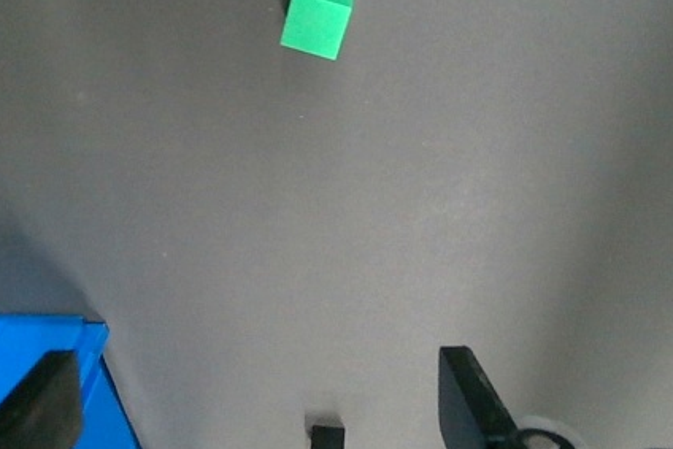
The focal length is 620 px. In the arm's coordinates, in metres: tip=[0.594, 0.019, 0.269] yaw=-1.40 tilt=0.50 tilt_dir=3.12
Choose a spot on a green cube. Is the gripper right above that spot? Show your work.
Green cube: pixel (321, 5)
Spot straight below the gripper: (321, 38)
Offset right in the picture ≈ -0.001 m
Offset up in the picture ≈ 0.020 m
Picture right, in the arm's axes = (cos(yaw), sin(yaw)) = (cos(-1.40), sin(-1.40)) = (0.170, -0.985)
Picture up, in the arm's axes = (-sin(yaw), cos(yaw)) = (0.985, 0.170)
Move = offset right × picture right + offset up × picture up = -0.001 × (0.170, -0.985) + 0.020 × (0.985, 0.170) = (0.020, 0.004) m
New position = tip + move = (0.594, 0.019) + (0.020, 0.004) = (0.614, 0.023) m
Length of the move = √(0.020² + 0.004²) = 0.02040 m
Lined up (within 0.02 m)? 0.02040 ≥ 0.02, so no
